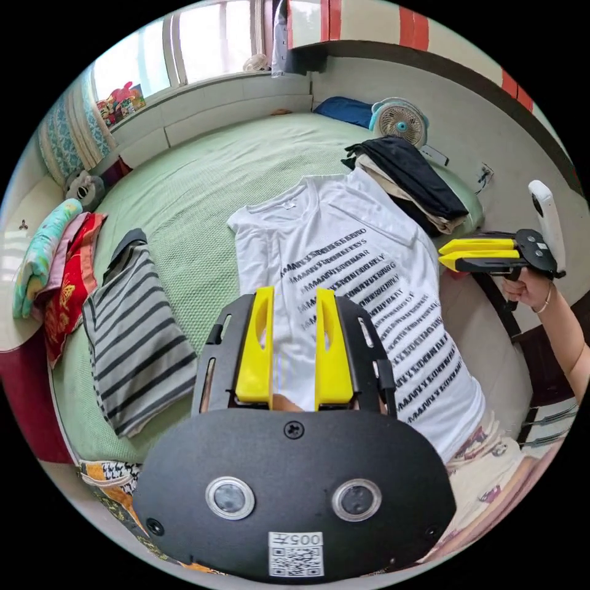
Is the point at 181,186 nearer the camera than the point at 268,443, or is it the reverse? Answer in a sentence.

When the point at 181,186 and the point at 268,443 are compared by distance to the camera, the closer is the point at 268,443.

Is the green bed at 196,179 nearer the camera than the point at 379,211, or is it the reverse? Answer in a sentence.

When the green bed at 196,179 and the point at 379,211 are compared by distance to the camera, the closer is the point at 379,211.

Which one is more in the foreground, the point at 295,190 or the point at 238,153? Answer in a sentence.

The point at 295,190 and the point at 238,153 differ in depth, and the closer of them is the point at 295,190.

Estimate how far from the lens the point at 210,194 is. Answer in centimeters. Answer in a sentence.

From the lens, the point at 210,194 is about 47.7 cm away.

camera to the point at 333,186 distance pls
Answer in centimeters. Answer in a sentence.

The camera is separated from the point at 333,186 by 47.8 cm.

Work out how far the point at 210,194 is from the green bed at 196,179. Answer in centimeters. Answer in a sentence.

As the crow flies, the point at 210,194 to the green bed at 196,179 is 19.4 cm.

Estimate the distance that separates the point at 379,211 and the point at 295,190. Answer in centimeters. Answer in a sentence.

Taking depth into account, the point at 379,211 and the point at 295,190 are 25.8 cm apart.

